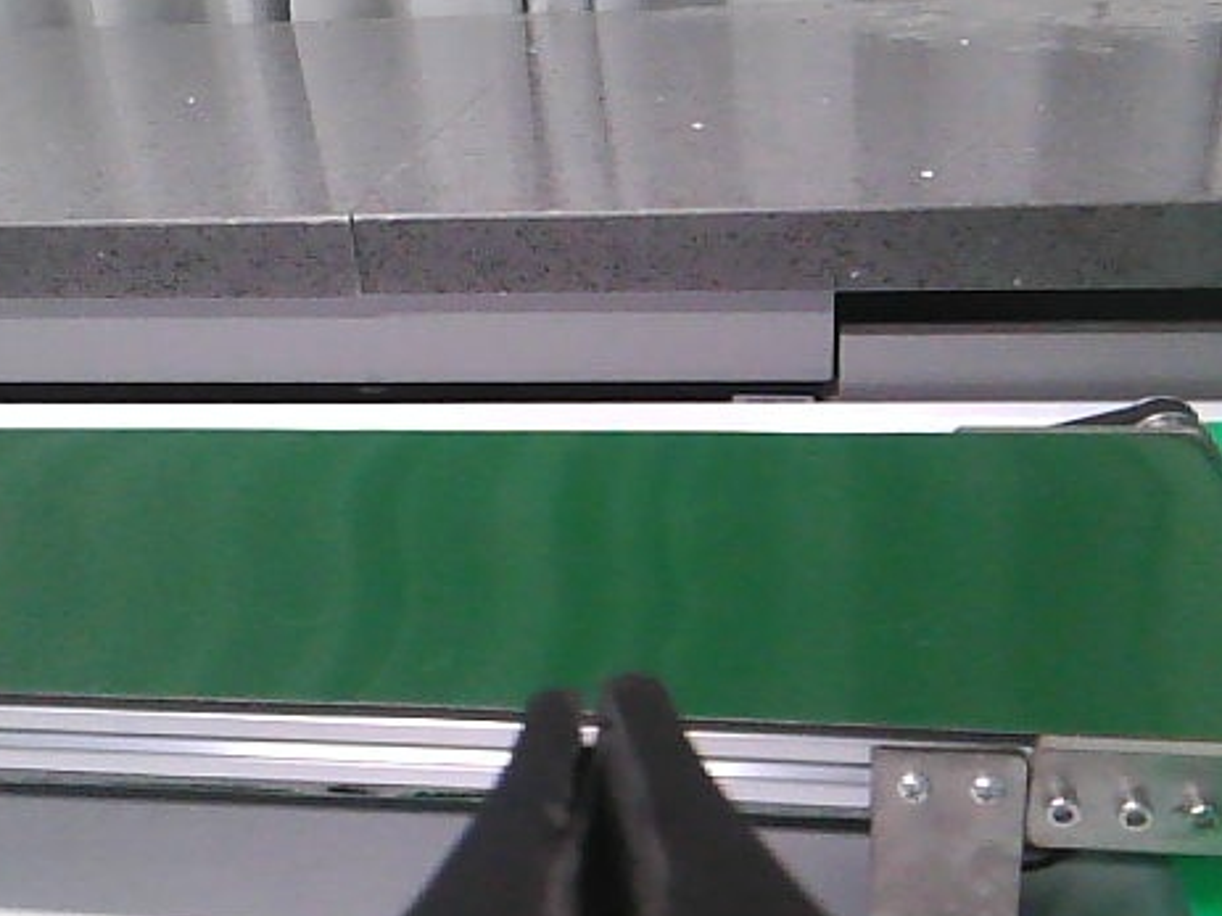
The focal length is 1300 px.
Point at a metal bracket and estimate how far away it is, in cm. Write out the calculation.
Location: (946, 803)
Edge pixels: (873, 860), (1021, 866)
Span in the image = sqrt((1021 - 873)^2 + (866 - 860)^2) = 148 px
Real span ≈ 3.3 cm
Distance from the camera = focal length * real span / span in the image = 1300 * 3.3 / 148 = 29.0 cm
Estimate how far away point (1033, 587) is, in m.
0.340
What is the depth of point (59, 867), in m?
0.368
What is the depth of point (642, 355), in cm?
62.1
